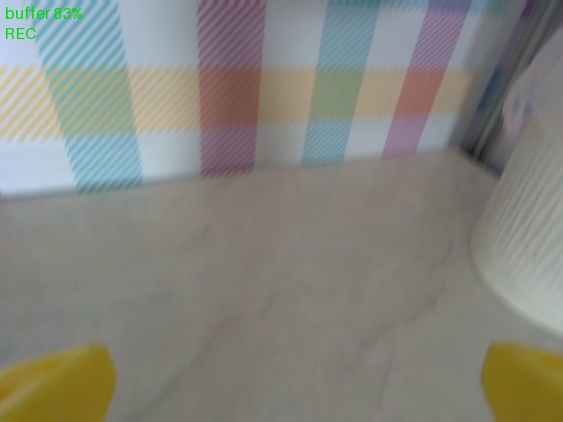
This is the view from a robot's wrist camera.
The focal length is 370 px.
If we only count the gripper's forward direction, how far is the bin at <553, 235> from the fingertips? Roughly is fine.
0.27 metres
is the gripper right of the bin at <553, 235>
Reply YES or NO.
NO
